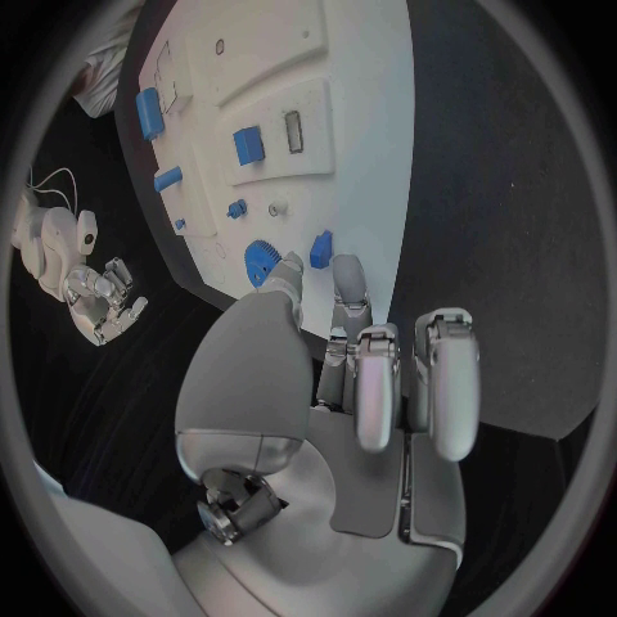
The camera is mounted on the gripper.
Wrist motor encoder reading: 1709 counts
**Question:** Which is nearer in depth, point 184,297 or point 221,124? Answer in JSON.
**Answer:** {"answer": "point 221,124"}

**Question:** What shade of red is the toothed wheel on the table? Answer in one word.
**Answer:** Blue

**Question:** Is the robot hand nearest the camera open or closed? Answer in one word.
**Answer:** Open

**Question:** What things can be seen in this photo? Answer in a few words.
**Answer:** Robot hands, blue parts, white boards, table

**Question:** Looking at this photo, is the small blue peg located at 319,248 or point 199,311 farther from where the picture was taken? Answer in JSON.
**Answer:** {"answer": "point 199,311"}

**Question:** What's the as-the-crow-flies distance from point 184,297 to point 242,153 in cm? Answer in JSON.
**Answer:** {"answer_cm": 108.4}

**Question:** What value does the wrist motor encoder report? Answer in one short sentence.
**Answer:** The wrist motor encoder reads 1709 counts.

